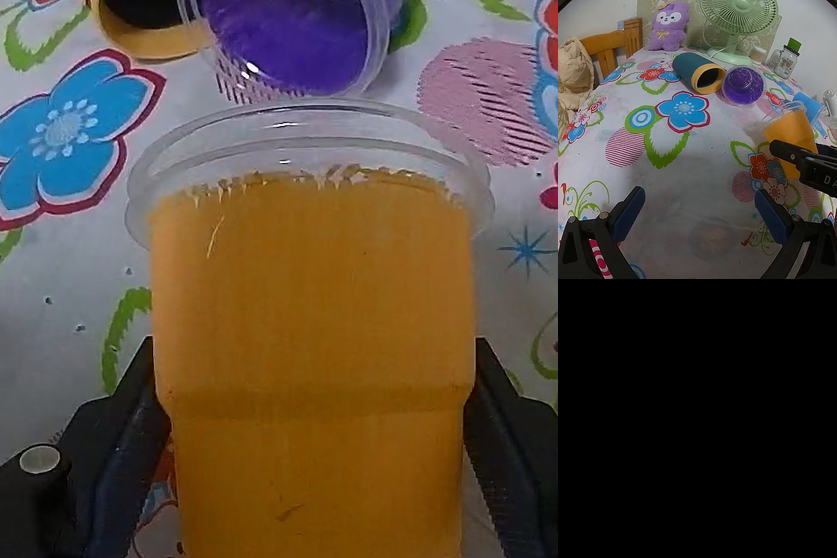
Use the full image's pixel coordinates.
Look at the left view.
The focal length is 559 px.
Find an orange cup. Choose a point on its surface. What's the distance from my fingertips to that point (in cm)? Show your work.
Where the fingertips would meet: at (318, 361), depth ≈ 12.9 cm
Orange cup: at (311, 359), depth ≈ 8.0 cm
Forward = object depth - fingertip depth = 8.0 - 12.9 = -4.9 cm
Right of the fingertips ≈ -0.1 cm
Down from the fingertips ≈ -1.4 cm
Straight-line distance = sqrt(forward^2 + right^2 + down^2) = sqrt((-4.9)^2 + (-0.1)^2 + (-1.4)^2) = 5.1 cm
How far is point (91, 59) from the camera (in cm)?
24.3
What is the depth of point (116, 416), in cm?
8.8
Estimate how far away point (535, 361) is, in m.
0.140
